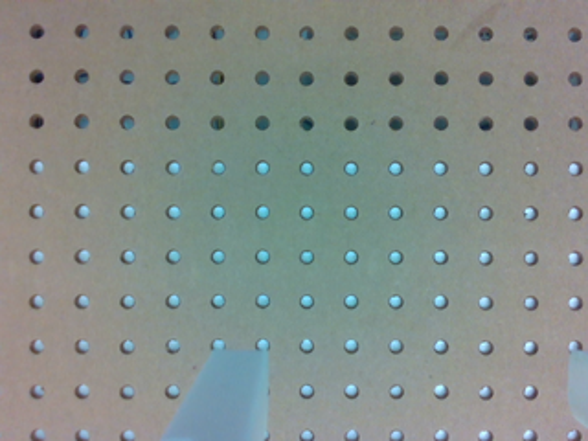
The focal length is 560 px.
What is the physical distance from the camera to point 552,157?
0.31 meters

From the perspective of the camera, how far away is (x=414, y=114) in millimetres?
312

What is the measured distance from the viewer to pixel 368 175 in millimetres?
312

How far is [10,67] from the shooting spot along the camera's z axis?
31.1 cm

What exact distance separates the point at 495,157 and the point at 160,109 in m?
0.19

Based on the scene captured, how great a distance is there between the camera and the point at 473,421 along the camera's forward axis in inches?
12.34

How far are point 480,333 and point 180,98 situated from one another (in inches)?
8.27

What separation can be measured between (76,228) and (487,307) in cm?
23.1

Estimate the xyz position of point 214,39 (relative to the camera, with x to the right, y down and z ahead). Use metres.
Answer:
(-0.045, -0.099, 0.312)

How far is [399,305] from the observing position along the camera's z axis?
314 millimetres

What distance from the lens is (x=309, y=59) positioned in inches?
12.27

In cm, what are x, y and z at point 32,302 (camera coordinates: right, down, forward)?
(-14.4, 4.5, 31.2)

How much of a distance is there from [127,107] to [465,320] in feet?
0.72

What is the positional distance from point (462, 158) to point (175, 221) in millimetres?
162

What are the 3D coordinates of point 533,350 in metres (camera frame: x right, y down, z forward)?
(0.132, 0.072, 0.316)

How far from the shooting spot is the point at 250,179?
312mm

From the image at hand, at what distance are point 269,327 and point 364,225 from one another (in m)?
0.08

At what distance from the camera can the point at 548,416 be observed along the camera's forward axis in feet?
1.03
